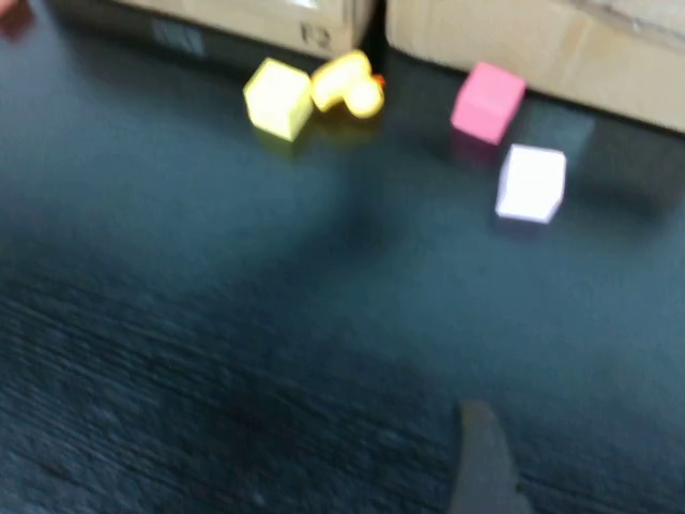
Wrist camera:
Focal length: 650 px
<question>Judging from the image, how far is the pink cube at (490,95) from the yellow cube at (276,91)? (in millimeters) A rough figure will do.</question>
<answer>161 millimetres.</answer>
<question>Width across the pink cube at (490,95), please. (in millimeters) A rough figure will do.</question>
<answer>45 millimetres.</answer>
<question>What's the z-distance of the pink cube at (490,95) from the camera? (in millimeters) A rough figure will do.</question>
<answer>491 millimetres.</answer>
